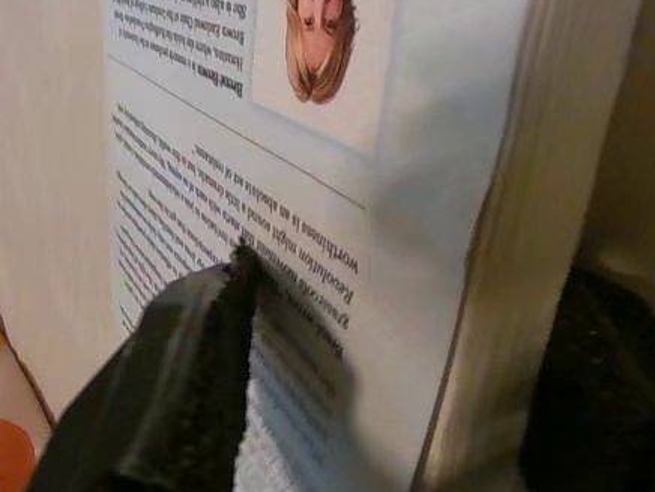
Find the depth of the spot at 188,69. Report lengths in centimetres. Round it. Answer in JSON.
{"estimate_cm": 13}
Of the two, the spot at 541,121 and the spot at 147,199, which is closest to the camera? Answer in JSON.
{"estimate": "spot at 541,121"}
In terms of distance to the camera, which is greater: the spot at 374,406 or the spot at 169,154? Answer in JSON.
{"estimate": "spot at 169,154"}
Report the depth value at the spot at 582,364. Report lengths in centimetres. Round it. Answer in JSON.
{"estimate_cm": 7}
